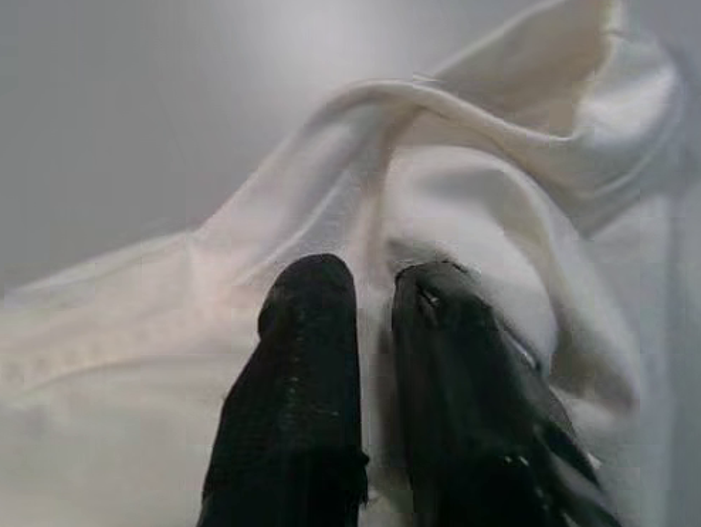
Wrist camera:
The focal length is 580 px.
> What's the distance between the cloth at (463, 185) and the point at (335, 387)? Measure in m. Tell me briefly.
It comes to 0.052 meters.
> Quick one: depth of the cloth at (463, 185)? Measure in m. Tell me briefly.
Its depth is about 0.104 meters.
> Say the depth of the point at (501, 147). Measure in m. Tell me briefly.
I'd say 0.110 meters.
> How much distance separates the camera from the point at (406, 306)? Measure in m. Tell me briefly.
0.085 meters.
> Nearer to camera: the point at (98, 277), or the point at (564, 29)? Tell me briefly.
The closer one is the point at (564, 29).
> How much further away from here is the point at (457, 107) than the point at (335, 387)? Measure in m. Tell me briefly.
I'd say 0.046 meters.
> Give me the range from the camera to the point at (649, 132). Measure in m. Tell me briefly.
About 0.112 meters from the camera.
